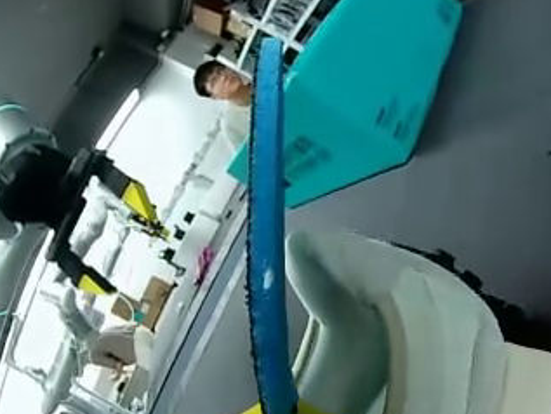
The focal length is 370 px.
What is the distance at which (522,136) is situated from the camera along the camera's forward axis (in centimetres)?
20.8

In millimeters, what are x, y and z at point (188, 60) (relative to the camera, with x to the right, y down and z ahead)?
(-1249, -2176, 4939)

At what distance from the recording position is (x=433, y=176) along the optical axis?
0.958ft

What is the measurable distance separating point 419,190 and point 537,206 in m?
0.135

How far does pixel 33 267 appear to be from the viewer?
4035mm

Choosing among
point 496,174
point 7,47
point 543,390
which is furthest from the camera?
point 7,47

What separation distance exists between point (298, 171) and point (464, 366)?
0.424 m

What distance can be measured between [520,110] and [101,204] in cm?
162.8

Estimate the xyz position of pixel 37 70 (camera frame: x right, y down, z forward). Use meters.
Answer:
(-2.729, -1.716, 3.395)

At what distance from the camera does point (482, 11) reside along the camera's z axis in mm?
362

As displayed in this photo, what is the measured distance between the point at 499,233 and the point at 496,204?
0.025 metres

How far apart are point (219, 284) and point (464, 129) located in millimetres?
975

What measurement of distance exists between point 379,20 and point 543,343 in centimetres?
36.5

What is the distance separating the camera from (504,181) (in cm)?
20.4

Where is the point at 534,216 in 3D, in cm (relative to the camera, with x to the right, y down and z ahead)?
(14.3, -0.1, 16.7)

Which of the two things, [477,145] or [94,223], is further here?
[94,223]

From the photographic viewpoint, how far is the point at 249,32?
14.096ft

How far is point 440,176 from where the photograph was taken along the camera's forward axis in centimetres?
28.1

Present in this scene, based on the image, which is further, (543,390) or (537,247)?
(537,247)

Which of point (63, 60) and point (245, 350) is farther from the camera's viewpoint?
point (63, 60)

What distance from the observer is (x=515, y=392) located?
10.6 centimetres

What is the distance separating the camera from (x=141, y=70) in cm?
473.7

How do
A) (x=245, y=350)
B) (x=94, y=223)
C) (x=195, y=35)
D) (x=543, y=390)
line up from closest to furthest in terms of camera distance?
(x=543, y=390) < (x=245, y=350) < (x=94, y=223) < (x=195, y=35)
